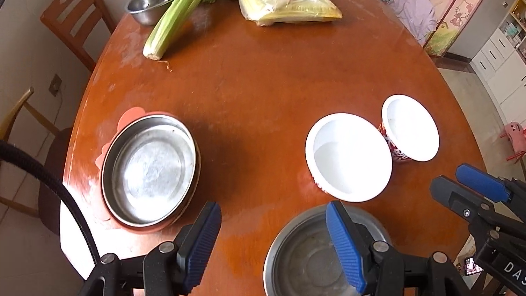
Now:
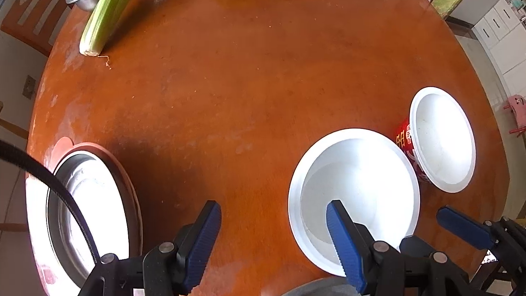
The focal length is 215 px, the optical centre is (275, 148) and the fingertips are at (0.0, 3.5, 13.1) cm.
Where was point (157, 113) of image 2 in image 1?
[211, 104]
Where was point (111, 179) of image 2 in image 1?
[184, 135]
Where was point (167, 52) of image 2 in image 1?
[218, 65]
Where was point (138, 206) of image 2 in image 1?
[199, 158]
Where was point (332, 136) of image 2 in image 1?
[328, 117]
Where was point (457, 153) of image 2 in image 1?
[423, 141]
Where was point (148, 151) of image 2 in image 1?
[204, 127]
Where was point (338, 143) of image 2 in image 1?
[332, 121]
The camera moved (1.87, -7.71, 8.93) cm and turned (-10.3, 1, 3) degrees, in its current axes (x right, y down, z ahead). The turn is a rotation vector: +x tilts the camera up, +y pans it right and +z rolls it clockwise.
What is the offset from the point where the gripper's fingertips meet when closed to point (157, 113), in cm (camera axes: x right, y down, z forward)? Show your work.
Same point in image 1: (211, 104)
Lens distortion: large, but it mostly cancels out here
With the camera's turn undone = (211, 104) rotated by (10.3, -1, -3) degrees = (200, 65)
Shift in y = 65 - 113 = -48 px
Pixels from centre = 65 - 148 = -83 px
Depth = (focal length * move down - pixels from centre * move ahead) / shift = (215 * (-7.71) - (-83) * 8.93) / (-48) = (-1657.65 - (-741.19)) / (-48) = -916.46 / (-48) = 19.1 cm
Right of the camera ≈ -11.9 cm
Down from the camera ≈ -3.6 cm
From the fingertips = (right, down, depth) - fingertips = (-11.9, -3.6, 19.1) - (0.0, 3.5, 13.1) = (-11.9, -7.1, 6.0) cm
Between the fingers? no
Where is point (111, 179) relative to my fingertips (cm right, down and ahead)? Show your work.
Same point in image 1: (184, 135)
Lens distortion: too large to triangulate
Depth by eye ≈ 12.8 cm
Right of the camera ≈ -12.6 cm
Down from the camera ≈ 2.3 cm
From the fingertips = (right, down, depth) - fingertips = (-12.6, 2.3, 12.8) - (0.0, 3.5, 13.1) = (-12.6, -1.2, -0.3) cm
Between the fingers? no
